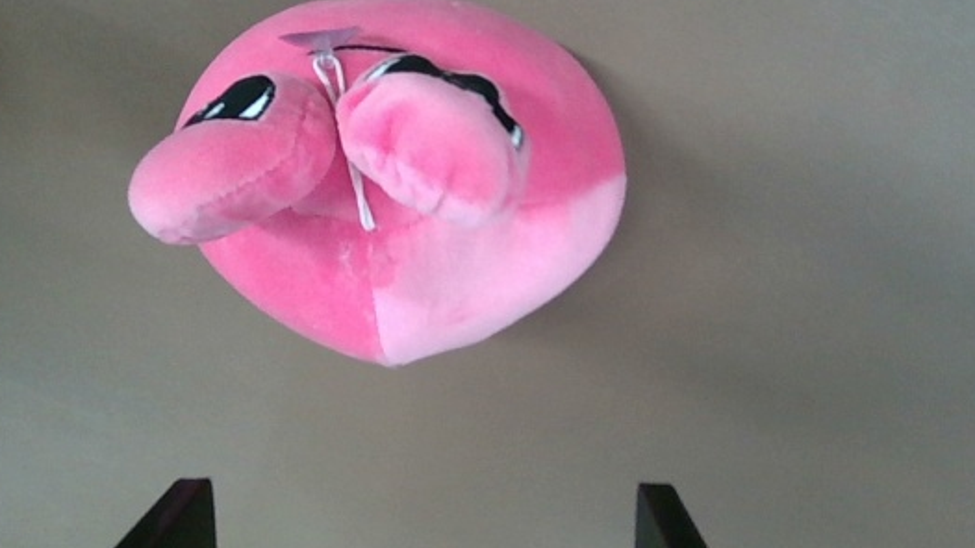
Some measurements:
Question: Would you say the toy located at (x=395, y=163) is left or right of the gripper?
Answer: left

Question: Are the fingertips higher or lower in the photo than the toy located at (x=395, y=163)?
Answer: lower

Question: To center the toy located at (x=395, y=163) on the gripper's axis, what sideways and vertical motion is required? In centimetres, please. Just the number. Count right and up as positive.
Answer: -1.0, 7.6

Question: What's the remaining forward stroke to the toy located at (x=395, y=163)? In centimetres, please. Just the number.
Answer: 2.6

